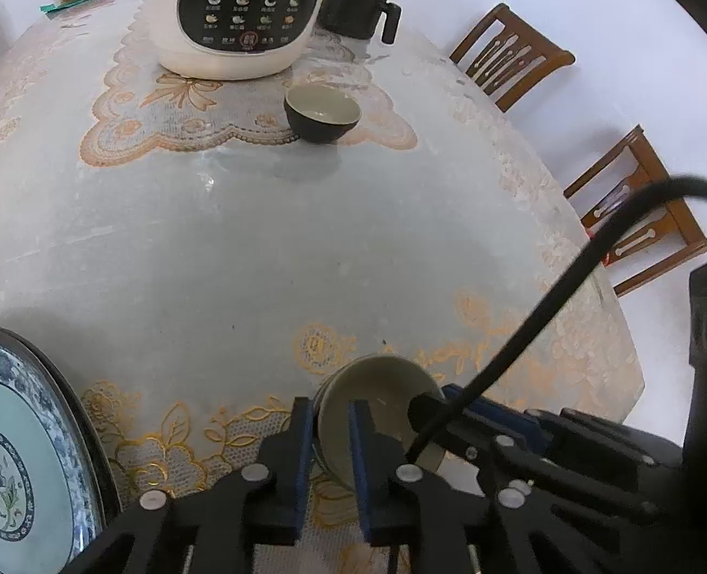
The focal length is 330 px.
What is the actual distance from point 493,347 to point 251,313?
0.164 metres

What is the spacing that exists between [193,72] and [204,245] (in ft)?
0.622

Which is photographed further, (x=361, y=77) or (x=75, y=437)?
(x=361, y=77)

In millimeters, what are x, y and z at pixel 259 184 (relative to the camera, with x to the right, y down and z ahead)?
(-61, -69, 207)

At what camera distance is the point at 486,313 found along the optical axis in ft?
0.751

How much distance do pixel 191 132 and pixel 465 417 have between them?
0.253 metres

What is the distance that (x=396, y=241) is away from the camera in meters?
0.226

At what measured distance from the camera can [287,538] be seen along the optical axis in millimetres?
60

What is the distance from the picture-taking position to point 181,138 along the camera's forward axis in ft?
0.670

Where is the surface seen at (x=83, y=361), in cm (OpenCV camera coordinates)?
(-13.4, 3.3, 12.1)

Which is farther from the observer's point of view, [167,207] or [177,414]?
[167,207]

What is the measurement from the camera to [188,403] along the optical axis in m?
0.135

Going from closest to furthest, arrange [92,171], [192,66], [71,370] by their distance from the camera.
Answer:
[71,370] < [92,171] < [192,66]

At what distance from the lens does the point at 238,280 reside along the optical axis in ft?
0.564

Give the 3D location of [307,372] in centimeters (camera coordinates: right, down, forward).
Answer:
(-2.3, 4.3, 16.4)

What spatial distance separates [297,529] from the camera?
6.0cm

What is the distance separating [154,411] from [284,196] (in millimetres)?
151

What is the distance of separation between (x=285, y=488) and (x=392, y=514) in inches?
1.05

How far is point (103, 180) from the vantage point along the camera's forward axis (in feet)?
0.549

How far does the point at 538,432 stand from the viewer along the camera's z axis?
4.30 inches

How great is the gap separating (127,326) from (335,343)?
0.111m

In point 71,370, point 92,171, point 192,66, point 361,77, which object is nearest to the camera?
point 71,370
